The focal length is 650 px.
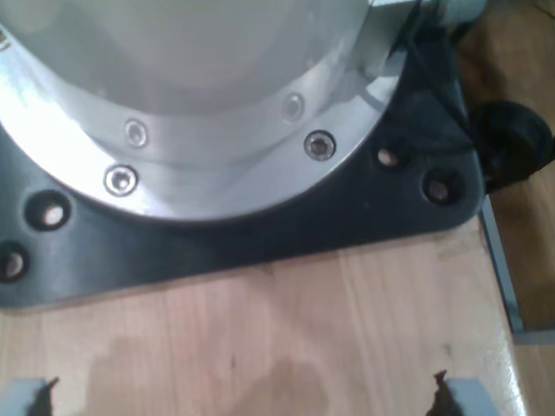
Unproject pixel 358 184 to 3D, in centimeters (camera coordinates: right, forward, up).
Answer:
(2.3, 18.6, 0.7)

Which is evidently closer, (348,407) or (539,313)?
(348,407)

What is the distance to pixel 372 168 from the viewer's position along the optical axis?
18.7 centimetres

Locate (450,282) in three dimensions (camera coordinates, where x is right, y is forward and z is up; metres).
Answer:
(0.049, 0.187, -0.021)

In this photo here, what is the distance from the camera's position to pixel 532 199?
3.162ft

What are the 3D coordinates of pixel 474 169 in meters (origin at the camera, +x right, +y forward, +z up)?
(0.056, 0.188, 0.011)

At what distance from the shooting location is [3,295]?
17.3 cm

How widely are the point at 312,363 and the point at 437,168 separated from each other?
6.6 centimetres

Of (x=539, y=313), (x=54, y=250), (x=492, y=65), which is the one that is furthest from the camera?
(x=492, y=65)

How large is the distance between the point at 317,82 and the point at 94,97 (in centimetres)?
5.3

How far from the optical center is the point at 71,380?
0.175 m

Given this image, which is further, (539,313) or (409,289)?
(539,313)

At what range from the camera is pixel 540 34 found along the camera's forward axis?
3.414 ft

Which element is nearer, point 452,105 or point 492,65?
point 452,105

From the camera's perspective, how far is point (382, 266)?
7.36 inches

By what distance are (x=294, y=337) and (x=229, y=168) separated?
5.1 centimetres

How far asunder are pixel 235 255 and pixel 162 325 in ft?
0.093

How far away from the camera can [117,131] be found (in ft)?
0.529

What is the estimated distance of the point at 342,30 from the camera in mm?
140

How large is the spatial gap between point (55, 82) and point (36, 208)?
4.6 centimetres

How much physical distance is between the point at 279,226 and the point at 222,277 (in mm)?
22

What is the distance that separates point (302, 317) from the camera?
7.19 inches

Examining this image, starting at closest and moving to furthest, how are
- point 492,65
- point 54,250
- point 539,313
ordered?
point 54,250 < point 539,313 < point 492,65
